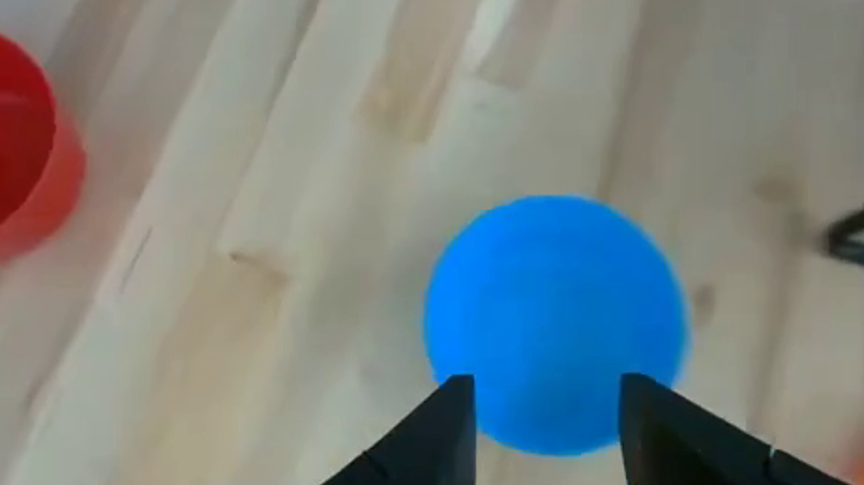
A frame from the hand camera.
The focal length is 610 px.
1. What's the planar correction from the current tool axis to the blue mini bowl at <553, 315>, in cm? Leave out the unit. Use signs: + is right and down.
(1.6, 6.2)
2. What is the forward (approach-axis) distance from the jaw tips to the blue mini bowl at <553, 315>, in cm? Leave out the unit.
20.0
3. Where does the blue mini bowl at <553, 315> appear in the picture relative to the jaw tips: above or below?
above
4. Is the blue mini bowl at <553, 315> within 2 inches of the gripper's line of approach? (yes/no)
no
